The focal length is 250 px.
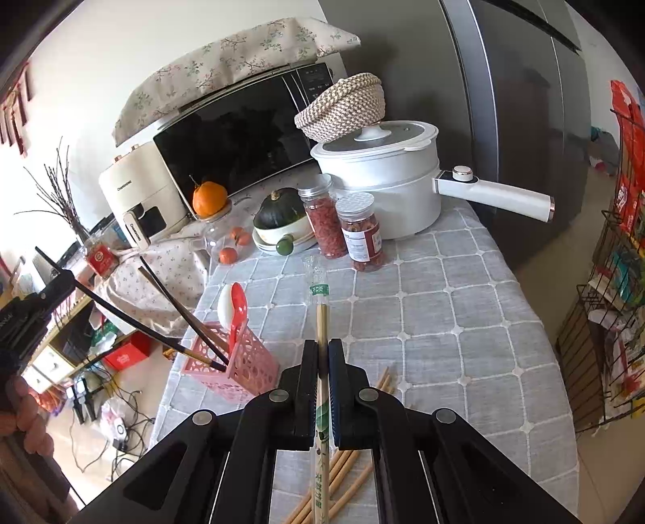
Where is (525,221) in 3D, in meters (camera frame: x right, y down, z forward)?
(0.537, -0.167, 0.488)

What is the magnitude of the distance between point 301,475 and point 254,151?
2.031ft

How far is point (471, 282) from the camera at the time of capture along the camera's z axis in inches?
12.46

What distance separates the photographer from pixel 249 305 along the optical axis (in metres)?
0.431

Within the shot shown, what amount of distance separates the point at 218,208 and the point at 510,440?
23.80 inches

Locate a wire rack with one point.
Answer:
(608, 322)

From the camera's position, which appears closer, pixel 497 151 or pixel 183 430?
pixel 183 430

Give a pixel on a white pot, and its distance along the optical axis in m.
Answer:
[383, 181], 0.343 m

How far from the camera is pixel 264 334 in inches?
14.74

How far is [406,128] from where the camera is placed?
36.9cm

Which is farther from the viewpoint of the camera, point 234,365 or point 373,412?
point 234,365

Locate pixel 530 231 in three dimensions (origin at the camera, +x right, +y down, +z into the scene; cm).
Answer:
(59.8, -15.2, 52.5)

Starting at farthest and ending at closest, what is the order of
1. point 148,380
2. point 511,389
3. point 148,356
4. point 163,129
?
1. point 148,356
2. point 148,380
3. point 163,129
4. point 511,389

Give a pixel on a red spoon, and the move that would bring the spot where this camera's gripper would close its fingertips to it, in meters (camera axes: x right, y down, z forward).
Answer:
(238, 308), offset (-0.090, -0.011, 0.117)

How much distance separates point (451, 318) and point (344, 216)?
0.662ft

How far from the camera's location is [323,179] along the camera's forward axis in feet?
1.204

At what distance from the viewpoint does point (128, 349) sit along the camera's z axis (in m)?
0.808

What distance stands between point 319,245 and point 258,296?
14.5 centimetres

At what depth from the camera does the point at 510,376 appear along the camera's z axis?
210 millimetres

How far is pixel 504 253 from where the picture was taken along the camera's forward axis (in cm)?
53.2

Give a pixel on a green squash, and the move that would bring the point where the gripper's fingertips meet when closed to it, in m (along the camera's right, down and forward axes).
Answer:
[281,217], offset (-0.082, -0.163, 0.333)

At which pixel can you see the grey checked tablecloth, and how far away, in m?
(443, 322), 0.295 m

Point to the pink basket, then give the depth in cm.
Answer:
(238, 375), 23.7 cm
